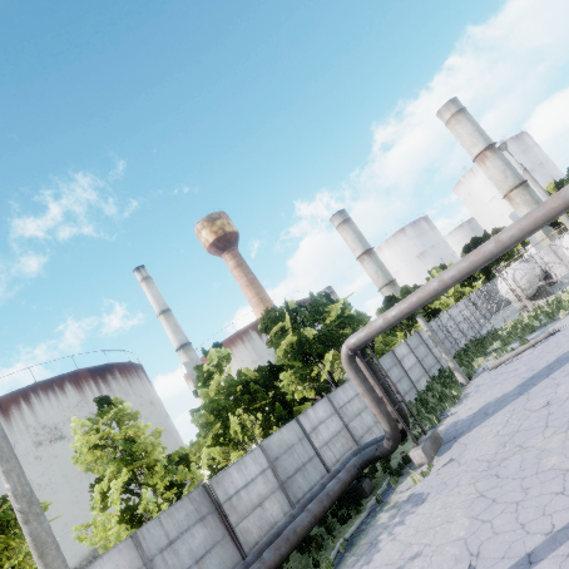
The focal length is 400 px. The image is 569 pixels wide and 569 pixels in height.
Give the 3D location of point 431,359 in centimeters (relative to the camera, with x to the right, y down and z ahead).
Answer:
(1174, 604, 3127)

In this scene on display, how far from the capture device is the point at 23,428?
6570 centimetres

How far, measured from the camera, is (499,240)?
11818 millimetres

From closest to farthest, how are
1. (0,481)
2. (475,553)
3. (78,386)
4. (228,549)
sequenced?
(475,553)
(228,549)
(0,481)
(78,386)

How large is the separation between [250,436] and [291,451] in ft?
10.1

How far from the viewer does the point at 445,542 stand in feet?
28.5

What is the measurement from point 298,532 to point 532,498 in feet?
22.3

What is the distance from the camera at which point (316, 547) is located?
1249 centimetres

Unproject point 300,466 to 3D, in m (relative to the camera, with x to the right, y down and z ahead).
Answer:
(0.71, 8.09, 17.18)

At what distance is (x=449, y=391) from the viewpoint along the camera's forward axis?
21.8 metres

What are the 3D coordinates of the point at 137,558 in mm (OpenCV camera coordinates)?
(-4367, 8184, 11538)

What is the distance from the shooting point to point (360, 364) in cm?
1633

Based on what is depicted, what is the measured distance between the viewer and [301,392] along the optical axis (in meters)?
25.7

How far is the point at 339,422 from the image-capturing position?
20.3 metres

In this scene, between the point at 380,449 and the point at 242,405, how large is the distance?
26.5ft

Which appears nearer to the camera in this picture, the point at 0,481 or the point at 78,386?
the point at 0,481

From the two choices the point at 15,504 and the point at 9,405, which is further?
the point at 9,405

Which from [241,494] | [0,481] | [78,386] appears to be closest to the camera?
[241,494]

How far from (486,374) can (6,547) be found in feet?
74.5

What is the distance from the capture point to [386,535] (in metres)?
10.7

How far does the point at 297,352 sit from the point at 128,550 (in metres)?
14.3

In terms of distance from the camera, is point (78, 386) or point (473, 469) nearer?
point (473, 469)

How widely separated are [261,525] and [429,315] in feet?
118
